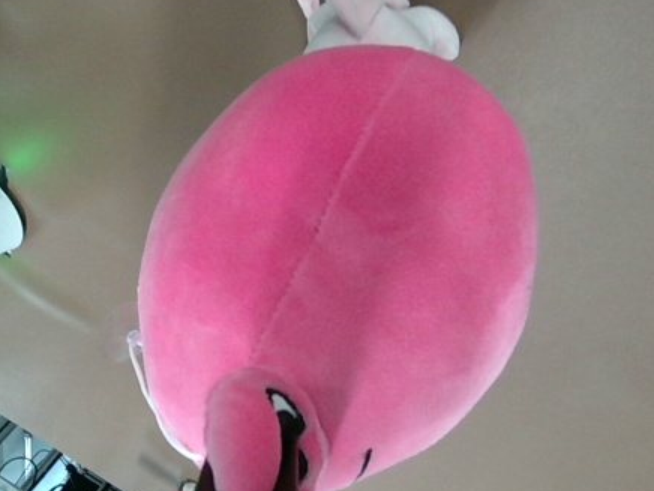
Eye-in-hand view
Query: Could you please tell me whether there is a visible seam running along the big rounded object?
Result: Yes, a seam runs along it.
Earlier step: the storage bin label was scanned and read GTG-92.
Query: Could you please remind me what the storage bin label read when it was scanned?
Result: GTG-92
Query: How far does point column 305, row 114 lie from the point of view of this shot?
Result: 0.179 m
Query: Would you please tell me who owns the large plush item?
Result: I can't tell from the photo
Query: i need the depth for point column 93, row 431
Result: 1.201 m
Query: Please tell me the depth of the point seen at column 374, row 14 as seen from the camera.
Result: 0.407 m
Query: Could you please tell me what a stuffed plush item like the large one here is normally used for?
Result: Cuddling or playing
